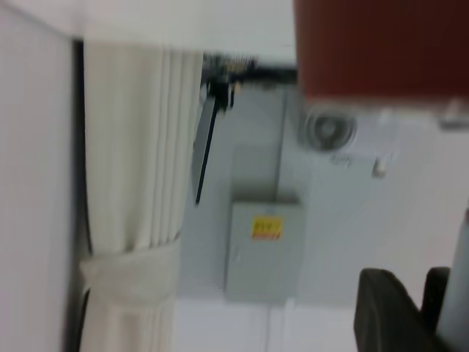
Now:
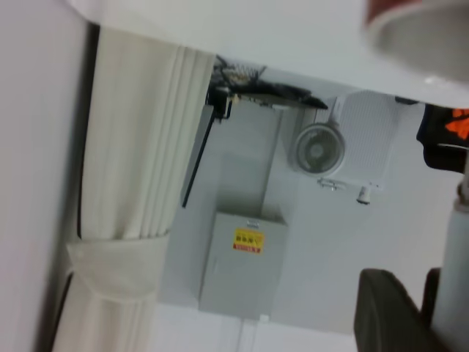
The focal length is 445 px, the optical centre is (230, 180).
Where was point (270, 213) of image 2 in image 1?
[286, 197]
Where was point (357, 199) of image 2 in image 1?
[373, 171]
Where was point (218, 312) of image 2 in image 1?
[246, 299]
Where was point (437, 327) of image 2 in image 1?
on the gripper
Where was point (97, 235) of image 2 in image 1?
[108, 249]
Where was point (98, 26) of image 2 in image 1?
[82, 42]
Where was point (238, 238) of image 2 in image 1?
[256, 226]
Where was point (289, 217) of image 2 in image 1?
[305, 198]
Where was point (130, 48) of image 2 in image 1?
[115, 58]
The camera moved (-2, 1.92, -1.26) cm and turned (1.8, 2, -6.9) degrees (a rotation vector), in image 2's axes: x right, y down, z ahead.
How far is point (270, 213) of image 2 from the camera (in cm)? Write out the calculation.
Same point in image 1: (286, 197)
Lens distortion: small
With the camera's turn undone = (286, 197) rotated by (-1.8, -2, 6.9) degrees = (267, 217)
Parallax in y = 217 − 213 = 4 px, too small to triangulate
Estimated depth ≈ 325.7 cm
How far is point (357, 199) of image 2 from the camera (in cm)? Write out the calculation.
Same point in image 1: (373, 171)
Lens distortion: small
With the camera's turn undone = (373, 171) rotated by (-1.8, -2, 6.9) degrees = (355, 201)
Parallax in x = 355 − 357 = -2 px, too small to triangulate
Estimated depth ≈ 323.1 cm
